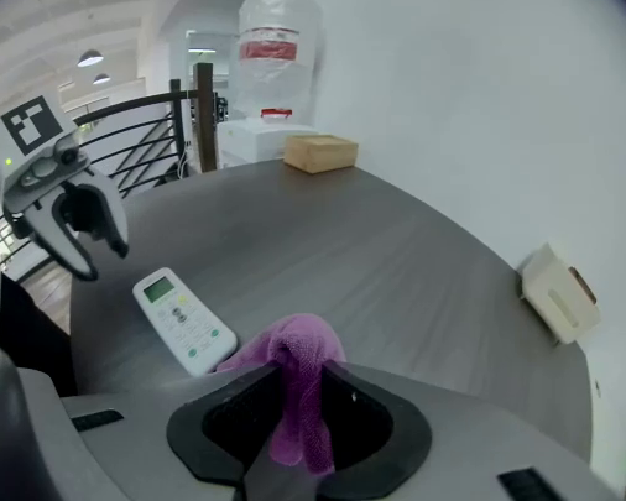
**Question:** Looking at this photo, is the purple cloth located at <295, 370> or the spot at <213, 144> farther from where the picture was taken? Reply in plain English.
**Answer:** Depth comparison of the purple cloth located at <295, 370> and the spot at <213, 144>: the farther is the spot at <213, 144>.

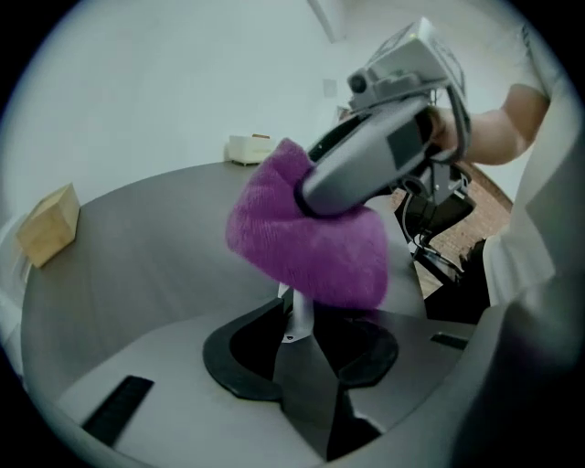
**Question:** Looking at this photo, is the spot at <399, 305> or the remote control located at <298, 310> farther from where the picture was taken? Reply in plain English.
**Answer:** Depth comparison of the spot at <399, 305> and the remote control located at <298, 310>: the farther is the spot at <399, 305>.

